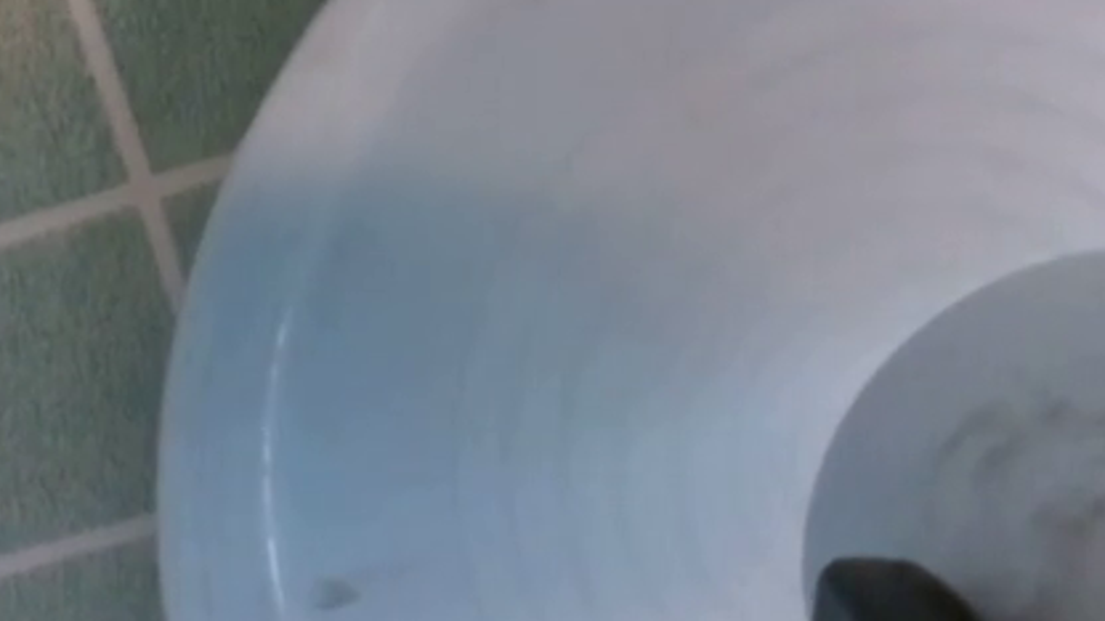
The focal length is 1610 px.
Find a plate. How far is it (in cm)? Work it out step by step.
Pixel: (784, 41)
Edges: (197, 264), (1039, 264)
Size in the image = 1039 - 197 = 842 px
Actual size ≈ 10.0 cm
Distance from the camera = focal length * actual size / size in the image = 1610 * 10.0 / 842 = 19.1 cm
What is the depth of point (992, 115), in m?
0.19
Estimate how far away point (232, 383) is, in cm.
18.7
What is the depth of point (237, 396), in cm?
18.8
